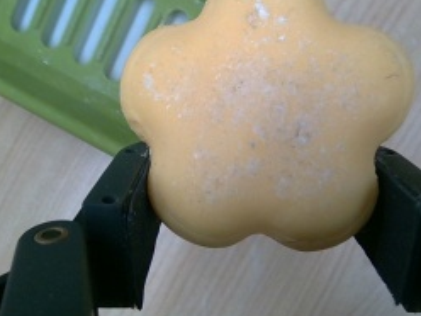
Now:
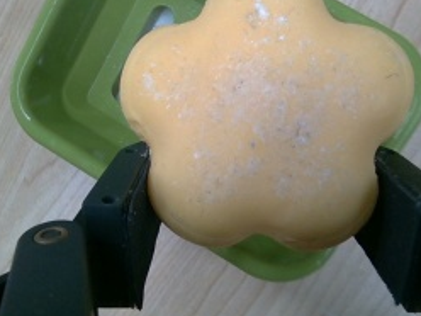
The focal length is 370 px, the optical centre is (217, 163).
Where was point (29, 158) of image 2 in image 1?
out of view
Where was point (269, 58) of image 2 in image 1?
moved
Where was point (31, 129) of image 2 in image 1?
out of view
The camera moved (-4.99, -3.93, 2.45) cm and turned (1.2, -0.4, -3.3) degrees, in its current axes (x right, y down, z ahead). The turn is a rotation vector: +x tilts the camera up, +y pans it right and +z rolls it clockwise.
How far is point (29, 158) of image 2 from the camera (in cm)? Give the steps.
Same point in image 1: out of view, so can't triangulate
Depth ≈ 17.2 cm
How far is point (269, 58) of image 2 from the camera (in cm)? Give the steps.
Same point in image 1: it moved, so can't triangulate
Depth ≈ 7.2 cm
